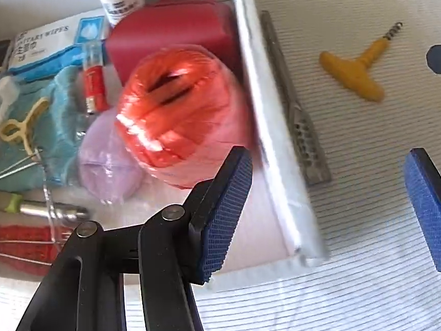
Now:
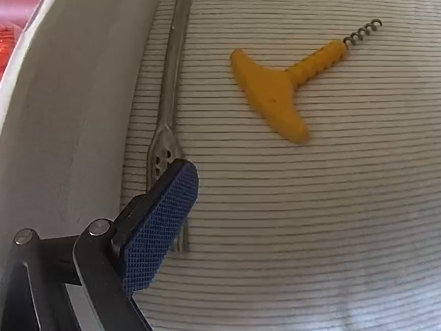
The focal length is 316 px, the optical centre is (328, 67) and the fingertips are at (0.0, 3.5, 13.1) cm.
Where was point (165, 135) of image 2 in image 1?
[296, 111]
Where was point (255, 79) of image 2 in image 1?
[343, 67]
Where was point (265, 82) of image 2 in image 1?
[350, 68]
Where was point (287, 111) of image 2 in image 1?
[367, 83]
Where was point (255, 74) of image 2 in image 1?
[342, 64]
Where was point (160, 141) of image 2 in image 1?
[294, 115]
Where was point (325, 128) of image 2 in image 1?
[390, 90]
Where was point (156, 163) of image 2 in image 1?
[297, 128]
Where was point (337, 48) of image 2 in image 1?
[382, 42]
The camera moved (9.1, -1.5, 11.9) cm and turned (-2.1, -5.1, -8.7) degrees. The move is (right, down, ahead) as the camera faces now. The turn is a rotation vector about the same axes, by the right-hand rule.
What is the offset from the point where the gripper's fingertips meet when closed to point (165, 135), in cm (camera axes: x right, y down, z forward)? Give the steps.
Match in image 1: (296, 111)
Lens distortion: too large to triangulate
Estimated depth ≈ 16.9 cm
Right of the camera ≈ -9.8 cm
Down from the camera ≈ 4.1 cm
From the fingertips = (right, down, depth) - fingertips = (-9.8, 4.1, 16.9) - (0.0, 3.5, 13.1) = (-9.8, 0.6, 3.8) cm
Between the fingers? no
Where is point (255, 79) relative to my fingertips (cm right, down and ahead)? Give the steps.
Match in image 1: (343, 67)
Lens distortion: small
Corrected for the turn = (343, 67) rotated by (2.1, 5.1, 8.7) degrees = (372, 60)
Disparity in x = 372 - 255 = 117 px
Pixels from centre = 372 - 328 = 44 px
Depth = (focal length × move right - pixels from centre × move ahead) / disparity = (316 × 9.1 - 44 × 11.9) / 117 = (2875.6 - 523.6) / 117 = 2352 / 117 = 20.1 cm
Right of the camera = (x - centre x) × depth / focal length = (255 - 328) × 20.1 / 316 = -4.6 cm
Down from the camera = (y - centre y) × depth / focal length = (79 - 67) × 20.1 / 316 = 0.8 cm
From the fingertips = (right, down, depth) - fingertips = (-4.6, 0.8, 20.1) - (0.0, 3.5, 13.1) = (-4.6, -2.7, 7.0) cm
Between the fingers? no
